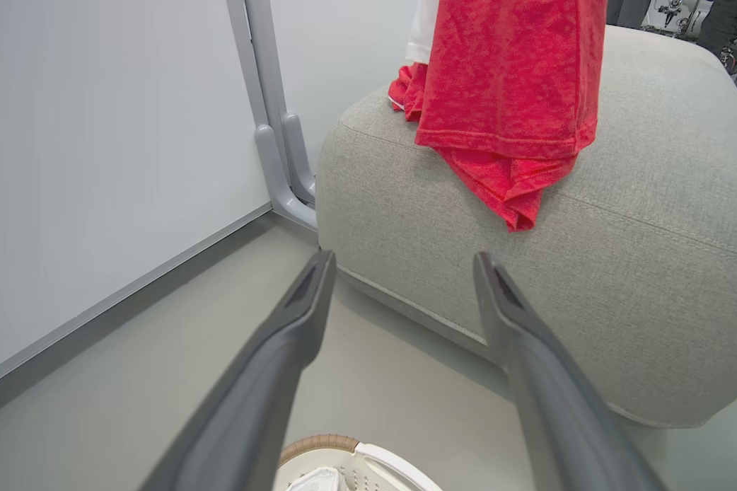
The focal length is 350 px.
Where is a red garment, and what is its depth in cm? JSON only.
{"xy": [498, 97], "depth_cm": 33.0}
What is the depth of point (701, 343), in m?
0.311
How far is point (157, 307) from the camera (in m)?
0.635
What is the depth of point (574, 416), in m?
0.072
